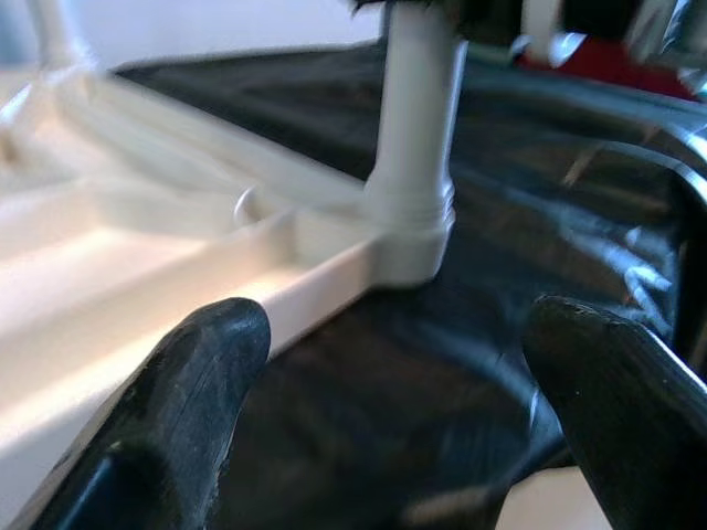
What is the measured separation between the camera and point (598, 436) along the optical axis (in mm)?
76

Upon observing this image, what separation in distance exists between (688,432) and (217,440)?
0.230ft

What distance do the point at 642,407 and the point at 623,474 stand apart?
0.012 m

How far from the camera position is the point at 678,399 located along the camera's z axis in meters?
0.062

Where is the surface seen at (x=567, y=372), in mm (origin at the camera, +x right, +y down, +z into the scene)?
(40, 21, 87)

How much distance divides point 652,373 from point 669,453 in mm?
11

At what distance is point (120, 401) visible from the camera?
2.40 inches

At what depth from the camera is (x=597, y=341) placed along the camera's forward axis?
0.255 feet

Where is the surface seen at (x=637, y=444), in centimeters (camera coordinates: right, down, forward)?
(4.2, 2.7, 6.7)

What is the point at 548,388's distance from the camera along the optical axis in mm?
93

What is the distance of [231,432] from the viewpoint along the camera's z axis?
0.086m

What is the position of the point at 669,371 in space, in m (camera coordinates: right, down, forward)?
(0.046, 0.016, 0.066)

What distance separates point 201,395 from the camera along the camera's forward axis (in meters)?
0.069

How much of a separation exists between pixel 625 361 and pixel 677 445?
0.014 m

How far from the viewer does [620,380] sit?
0.071 meters

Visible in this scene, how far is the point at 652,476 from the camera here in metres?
0.065
